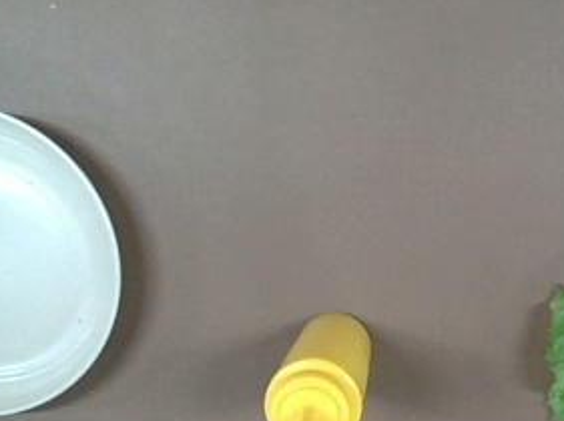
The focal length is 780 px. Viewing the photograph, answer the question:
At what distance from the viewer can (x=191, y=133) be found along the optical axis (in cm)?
51.8

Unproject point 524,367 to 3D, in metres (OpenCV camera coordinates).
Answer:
(0.160, 0.103, 0.492)

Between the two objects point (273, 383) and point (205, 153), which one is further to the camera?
point (205, 153)

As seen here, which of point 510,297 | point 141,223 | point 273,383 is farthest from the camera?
point 141,223

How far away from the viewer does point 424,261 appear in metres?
0.50

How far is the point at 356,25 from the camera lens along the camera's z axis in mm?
496

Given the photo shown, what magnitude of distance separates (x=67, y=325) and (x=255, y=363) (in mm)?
126

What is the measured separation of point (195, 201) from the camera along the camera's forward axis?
520mm

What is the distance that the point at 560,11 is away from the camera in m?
0.48

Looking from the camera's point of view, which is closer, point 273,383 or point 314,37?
point 273,383

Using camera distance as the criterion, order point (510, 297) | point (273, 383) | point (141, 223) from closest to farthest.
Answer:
point (273, 383) < point (510, 297) < point (141, 223)

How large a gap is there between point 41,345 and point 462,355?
0.921 ft

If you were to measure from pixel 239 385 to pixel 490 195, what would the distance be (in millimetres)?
209

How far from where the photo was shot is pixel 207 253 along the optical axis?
52.1cm

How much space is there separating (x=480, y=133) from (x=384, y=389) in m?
0.18

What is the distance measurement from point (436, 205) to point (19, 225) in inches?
10.63

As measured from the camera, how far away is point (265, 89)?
50.8cm

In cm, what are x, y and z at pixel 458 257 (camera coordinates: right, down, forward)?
(11.4, 3.0, 49.4)

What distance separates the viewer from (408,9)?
1.610 ft

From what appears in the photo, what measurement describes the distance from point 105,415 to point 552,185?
33.7 centimetres

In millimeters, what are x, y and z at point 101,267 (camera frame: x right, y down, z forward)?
(-114, 38, 522)

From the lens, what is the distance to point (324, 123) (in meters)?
0.50

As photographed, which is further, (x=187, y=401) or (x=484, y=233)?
(x=187, y=401)
